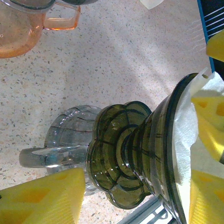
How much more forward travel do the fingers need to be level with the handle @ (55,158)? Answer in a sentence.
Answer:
The handle @ (55,158) lies ahead of the gripper tips, along the gripper axis, by 4.4 cm.
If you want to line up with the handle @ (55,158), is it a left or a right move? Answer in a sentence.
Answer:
For alignment with the handle @ (55,158), the direction of travel is left.
